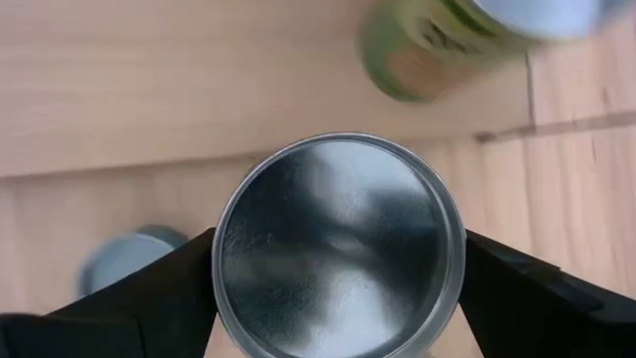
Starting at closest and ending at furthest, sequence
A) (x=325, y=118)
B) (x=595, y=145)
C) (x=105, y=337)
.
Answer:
1. (x=105, y=337)
2. (x=325, y=118)
3. (x=595, y=145)

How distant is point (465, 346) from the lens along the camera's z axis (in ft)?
0.857

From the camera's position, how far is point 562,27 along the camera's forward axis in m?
0.104

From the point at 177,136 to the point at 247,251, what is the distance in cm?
12.1

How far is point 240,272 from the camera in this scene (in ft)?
0.303

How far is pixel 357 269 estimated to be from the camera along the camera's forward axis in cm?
9.9

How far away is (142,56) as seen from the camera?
0.616ft

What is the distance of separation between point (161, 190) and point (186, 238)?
36 mm

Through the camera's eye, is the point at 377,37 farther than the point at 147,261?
No

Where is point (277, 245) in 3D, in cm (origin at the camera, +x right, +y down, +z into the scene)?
(-1.1, 1.8, 9.6)

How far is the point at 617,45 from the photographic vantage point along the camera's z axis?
10.46 inches

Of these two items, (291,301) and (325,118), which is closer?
(291,301)

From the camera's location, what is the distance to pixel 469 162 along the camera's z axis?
0.249m

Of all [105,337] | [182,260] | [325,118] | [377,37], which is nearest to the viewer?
[105,337]

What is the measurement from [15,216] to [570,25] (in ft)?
0.990

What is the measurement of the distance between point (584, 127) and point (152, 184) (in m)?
0.310

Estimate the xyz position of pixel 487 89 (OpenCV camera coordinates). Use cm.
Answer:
(9.9, -5.2, 20.6)

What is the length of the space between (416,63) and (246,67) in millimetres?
93

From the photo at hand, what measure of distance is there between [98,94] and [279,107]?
0.098 meters

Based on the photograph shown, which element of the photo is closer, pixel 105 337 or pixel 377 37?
pixel 105 337

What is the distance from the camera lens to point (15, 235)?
0.220 meters

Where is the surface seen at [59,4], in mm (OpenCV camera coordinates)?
(-139, -93, 182)

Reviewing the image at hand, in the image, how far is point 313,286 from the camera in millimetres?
97
